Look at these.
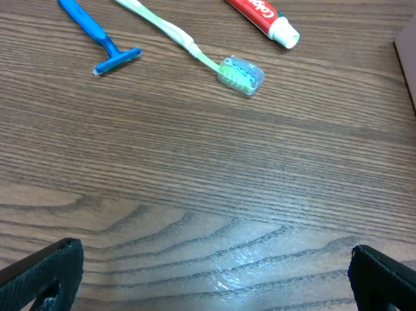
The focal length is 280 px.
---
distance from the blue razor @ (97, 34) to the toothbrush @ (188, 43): 7.5 centimeters
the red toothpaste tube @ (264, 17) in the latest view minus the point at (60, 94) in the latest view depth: 3.6 centimeters
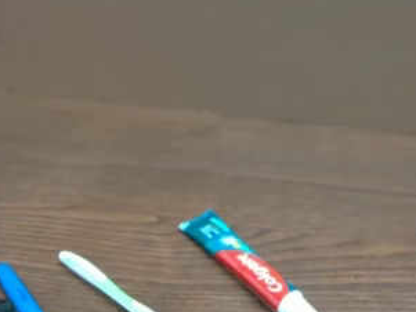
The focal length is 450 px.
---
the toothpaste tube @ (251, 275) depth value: 32.5 centimeters
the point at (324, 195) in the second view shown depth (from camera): 45.9 centimeters
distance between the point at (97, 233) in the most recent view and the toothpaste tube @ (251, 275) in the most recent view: 14.0 centimeters
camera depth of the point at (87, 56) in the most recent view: 61.7 centimeters
